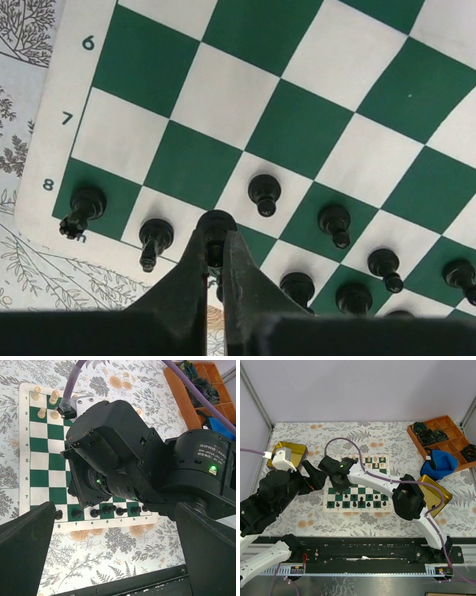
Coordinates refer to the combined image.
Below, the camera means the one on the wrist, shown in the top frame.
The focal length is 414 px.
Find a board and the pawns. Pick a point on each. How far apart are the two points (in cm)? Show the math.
Board: pixel (385, 158), depth ≈ 19.1 cm
Pawns: pixel (333, 221), depth ≈ 20.0 cm
Offset in the image plane ≈ 3.7 cm
Depth offset = 20.0 − 19.1 = 0.9 cm
Distance = √(offset in the image plane² + depth offset²) = √(3.7² + 0.9²) = 3.8 cm
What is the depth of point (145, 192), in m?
0.205
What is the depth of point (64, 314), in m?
0.034
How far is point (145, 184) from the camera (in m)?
0.203
